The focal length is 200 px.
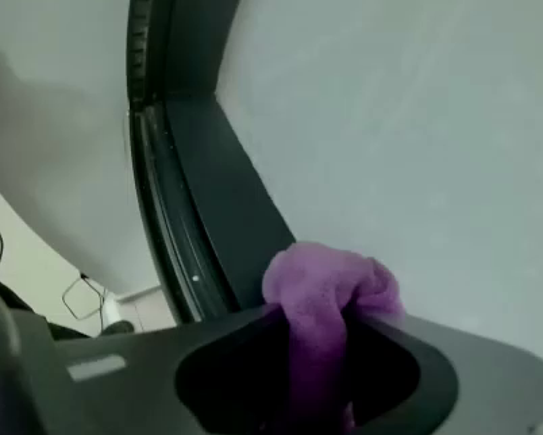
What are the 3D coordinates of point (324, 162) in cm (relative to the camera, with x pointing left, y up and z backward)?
(-3.2, 3.4, -12.0)

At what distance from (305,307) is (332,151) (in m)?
0.09

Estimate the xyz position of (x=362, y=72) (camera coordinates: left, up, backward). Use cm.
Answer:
(-4.2, 7.2, -7.9)

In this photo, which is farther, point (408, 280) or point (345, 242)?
point (345, 242)

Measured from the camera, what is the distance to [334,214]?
0.411 feet

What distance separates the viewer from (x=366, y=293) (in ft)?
0.28

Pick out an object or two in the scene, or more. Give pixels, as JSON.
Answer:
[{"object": "glass pane", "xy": [496, 61]}]

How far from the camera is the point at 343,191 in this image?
0.372 feet

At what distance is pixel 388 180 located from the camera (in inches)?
3.43

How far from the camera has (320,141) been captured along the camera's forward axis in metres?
0.12

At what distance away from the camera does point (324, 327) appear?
0.254ft

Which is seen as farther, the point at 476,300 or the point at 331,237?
the point at 331,237

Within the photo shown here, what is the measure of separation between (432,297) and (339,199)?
0.08 meters

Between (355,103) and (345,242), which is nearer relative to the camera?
(355,103)

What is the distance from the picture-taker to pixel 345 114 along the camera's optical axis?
0.315ft

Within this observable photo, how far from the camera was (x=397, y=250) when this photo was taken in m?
0.09

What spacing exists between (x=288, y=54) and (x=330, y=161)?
83 mm

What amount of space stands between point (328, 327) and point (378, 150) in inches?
3.33
